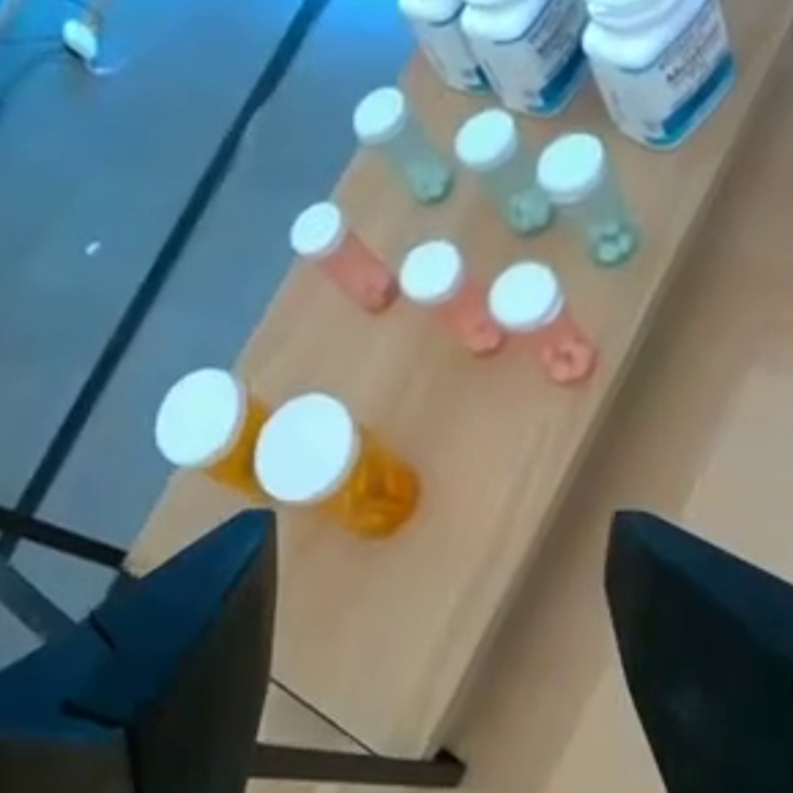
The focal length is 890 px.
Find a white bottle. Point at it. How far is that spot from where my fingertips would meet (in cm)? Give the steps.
Where the fingertips would meet: at (443, 566), depth ~ 11.0 cm
White bottle: at (660, 50), depth ~ 34.7 cm
Ahead = object depth - fingertip depth = 34.7 - 11.0 = 23.7 cm
Right of the fingertips ~ 10.8 cm
Down from the fingertips ~ -16.1 cm
Straight-line distance = sqrt(ahead**2 + right**2 + down**2) = sqrt(23.7**2 + 10.8**2 + (-16.1)**2) = 30.6 cm
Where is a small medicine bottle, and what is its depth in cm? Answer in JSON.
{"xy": [326, 466], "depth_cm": 33.6}
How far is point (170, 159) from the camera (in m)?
2.154
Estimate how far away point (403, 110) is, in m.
0.403
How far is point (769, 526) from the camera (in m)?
0.356
